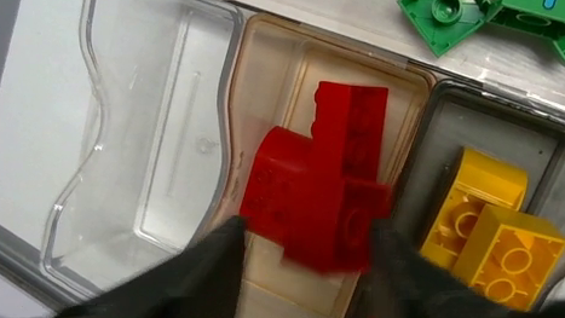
Query: If the image were mirrored left-to-right, which side would the yellow lego at (x=514, y=248) be on relative to the red lego at (x=347, y=128), right or left?
Result: left
Query: If the frame were rotated by one half-turn, where would the red lego at (x=347, y=128) sit relative to the yellow lego at (x=514, y=248), left or right?
Result: right
Query: If rows were numbered upward starting from the bottom edge, which of the red lego at (x=347, y=128) or the yellow lego at (x=514, y=248) would be in a higher-numbered row?
Result: the red lego
